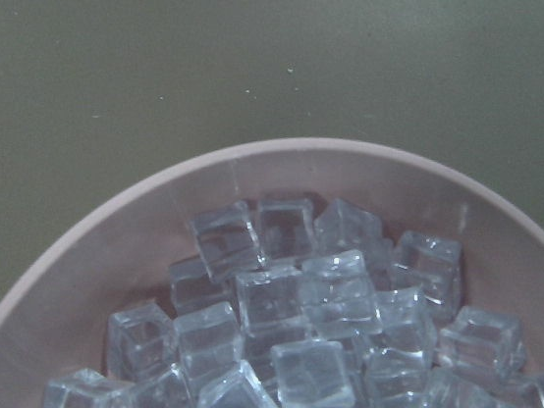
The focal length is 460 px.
Input: in the picture, is the pink bowl near (108, 265) down or up relative to the ice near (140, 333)?
Output: up
Input: Is the 0.01 m finger gap wide enough to fit the ice? Reply YES or NO.
Output: NO
